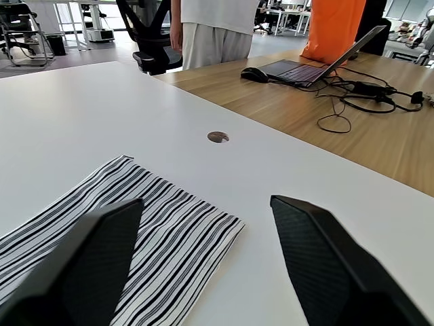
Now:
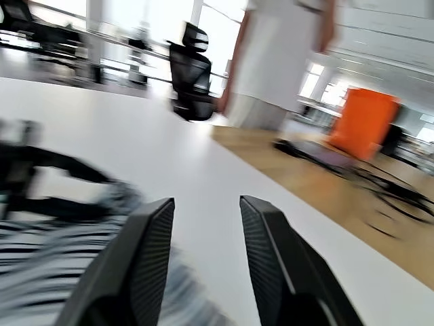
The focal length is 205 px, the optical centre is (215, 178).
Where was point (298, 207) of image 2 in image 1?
[257, 128]
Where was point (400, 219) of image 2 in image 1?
[356, 116]
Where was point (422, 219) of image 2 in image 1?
[381, 111]
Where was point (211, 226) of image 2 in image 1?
[183, 159]
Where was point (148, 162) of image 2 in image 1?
[124, 124]
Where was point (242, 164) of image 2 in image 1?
[208, 103]
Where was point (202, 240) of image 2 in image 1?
[177, 170]
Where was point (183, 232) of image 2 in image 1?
[162, 168]
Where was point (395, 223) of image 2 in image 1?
[349, 120]
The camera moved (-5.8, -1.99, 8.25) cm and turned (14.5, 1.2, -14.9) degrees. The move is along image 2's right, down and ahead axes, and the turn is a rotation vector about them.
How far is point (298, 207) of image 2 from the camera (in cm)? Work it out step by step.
Match in image 1: (257, 128)
Lens distortion: small
Without the rotation = (257, 128) rotated by (-14.5, -1.2, 14.9) degrees = (256, 192)
Disparity in x = 256 - 298 = -42 px
Pixels from centre = 256 - 215 = 41 px
Depth = (focal length × move right - pixels from centre × move ahead) / disparity = (205 × (-5.8) - 41 × 8.25) / (-42) = (-1189 - 338.25) / (-42) = -1527.25 / (-42) = 36.4 cm
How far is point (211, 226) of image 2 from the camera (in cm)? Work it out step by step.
Match in image 1: (183, 159)
Lens distortion: small
Without the rotation = (183, 159) rotated by (-14.5, -1.2, 14.9) degrees = (178, 202)
Disparity in x = 178 - 211 = -33 px
Pixels from centre = 178 - 215 = -37 px
Depth = (focal length × move right - pixels from centre × move ahead) / disparity = (205 × (-5.8) - (-37) × 8.25) / (-33) = (-1189 - (-305.25)) / (-33) = -883.75 / (-33) = 26.8 cm
